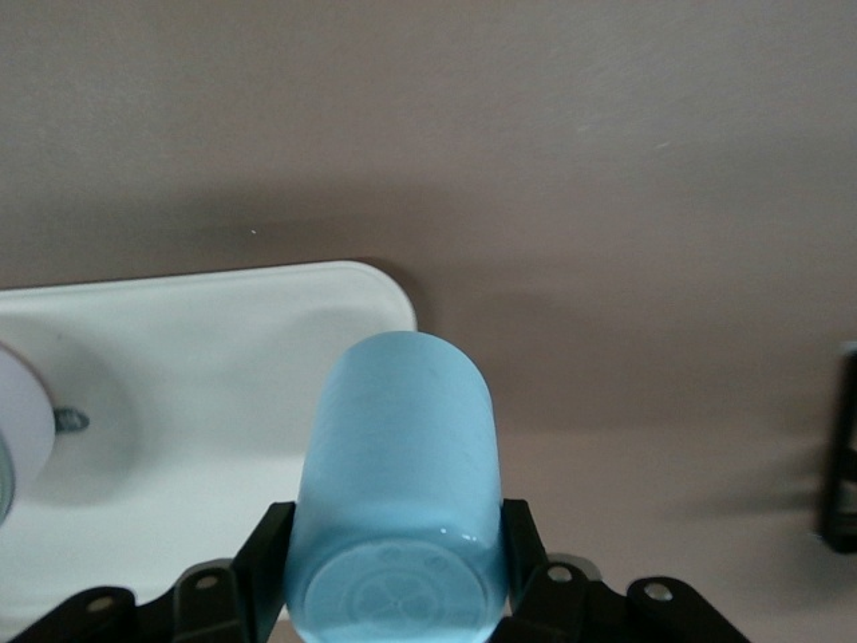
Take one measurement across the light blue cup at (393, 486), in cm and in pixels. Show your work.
Real span ~ 5.6 cm
Edges: (300, 486), (500, 486)
Apparent span = 500 - 300 = 200 px
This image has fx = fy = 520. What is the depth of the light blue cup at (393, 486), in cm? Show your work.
Depth = focal length * real span / apparent span = 520 * 5.6 / 200 = 14.6 cm
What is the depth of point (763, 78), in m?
0.24
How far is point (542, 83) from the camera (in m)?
0.24
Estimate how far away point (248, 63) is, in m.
0.23
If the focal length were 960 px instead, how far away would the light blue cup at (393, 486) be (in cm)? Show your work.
Depth = focal length * real span / apparent span = 960 * 5.6 / 200 = 26.9 cm
